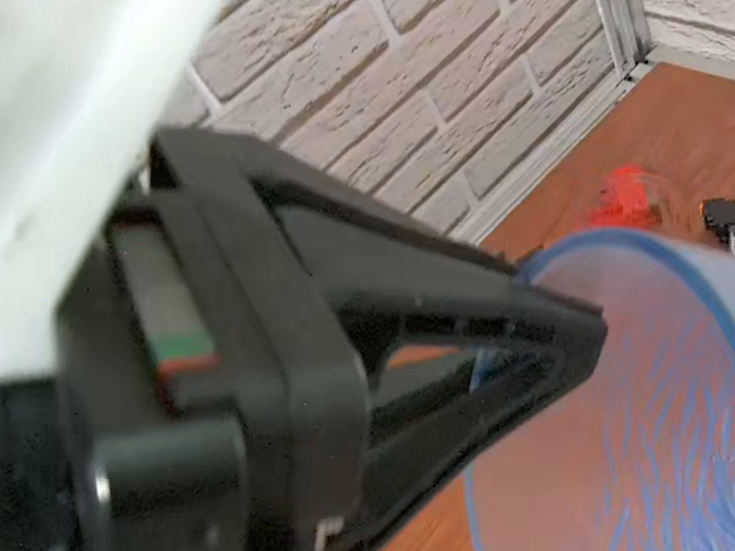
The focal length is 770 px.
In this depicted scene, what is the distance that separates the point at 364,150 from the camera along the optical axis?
0.75 metres

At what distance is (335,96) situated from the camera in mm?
722

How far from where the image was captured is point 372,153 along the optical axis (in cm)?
75.8

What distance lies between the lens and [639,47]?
0.84 metres

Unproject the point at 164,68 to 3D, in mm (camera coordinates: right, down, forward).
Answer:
(-18, -19, 88)

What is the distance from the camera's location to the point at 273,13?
26.43 inches

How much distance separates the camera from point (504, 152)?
84.1cm

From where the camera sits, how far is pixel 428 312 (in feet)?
0.45

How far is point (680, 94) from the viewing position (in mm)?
748

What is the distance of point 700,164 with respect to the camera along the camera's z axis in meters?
0.67

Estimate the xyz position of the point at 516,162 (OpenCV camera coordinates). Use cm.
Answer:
(16.5, -11.6, 85.6)
